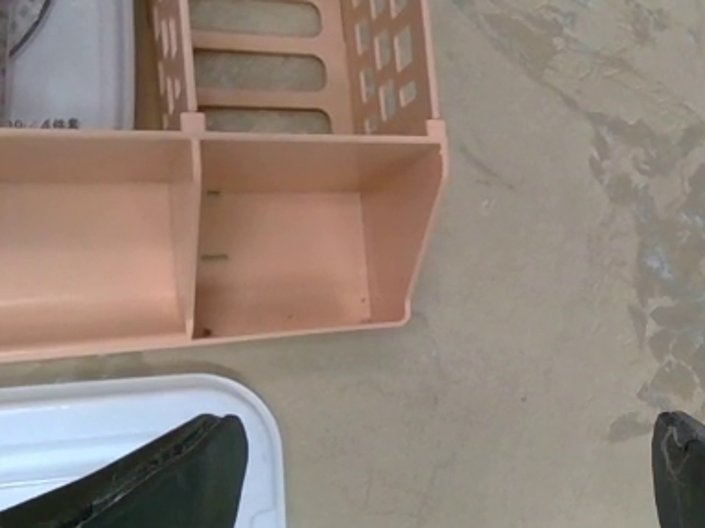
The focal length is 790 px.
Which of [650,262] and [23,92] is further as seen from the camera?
[650,262]

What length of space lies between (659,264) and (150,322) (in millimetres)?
259

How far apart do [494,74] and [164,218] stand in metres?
0.176

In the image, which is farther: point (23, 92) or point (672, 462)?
point (23, 92)

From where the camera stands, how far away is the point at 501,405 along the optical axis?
0.367 meters

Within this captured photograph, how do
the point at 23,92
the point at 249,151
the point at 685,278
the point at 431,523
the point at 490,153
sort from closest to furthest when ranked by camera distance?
the point at 249,151 → the point at 23,92 → the point at 431,523 → the point at 490,153 → the point at 685,278

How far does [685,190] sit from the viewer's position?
41.4 cm

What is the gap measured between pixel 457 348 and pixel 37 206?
18.0cm

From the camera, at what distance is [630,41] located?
41.3cm

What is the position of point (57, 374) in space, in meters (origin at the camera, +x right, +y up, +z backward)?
(-0.106, -0.041, -0.309)

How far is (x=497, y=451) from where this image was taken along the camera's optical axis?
36.3 centimetres

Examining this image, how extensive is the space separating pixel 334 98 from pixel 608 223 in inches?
6.07

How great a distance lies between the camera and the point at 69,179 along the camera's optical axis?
293 millimetres

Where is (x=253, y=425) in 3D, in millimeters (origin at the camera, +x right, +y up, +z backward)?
(-38, -64, -321)

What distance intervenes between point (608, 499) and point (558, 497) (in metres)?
0.030

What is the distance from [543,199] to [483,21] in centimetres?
9.2

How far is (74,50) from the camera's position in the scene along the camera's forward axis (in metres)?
0.288

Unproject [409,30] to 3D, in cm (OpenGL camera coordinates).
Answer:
(2.2, 8.5, -29.2)

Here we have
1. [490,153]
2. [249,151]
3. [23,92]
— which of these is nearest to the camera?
[249,151]

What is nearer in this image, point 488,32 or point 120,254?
point 120,254

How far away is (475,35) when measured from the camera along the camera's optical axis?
384 mm

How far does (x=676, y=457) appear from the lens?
0.400 feet

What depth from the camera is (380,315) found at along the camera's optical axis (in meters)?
0.336
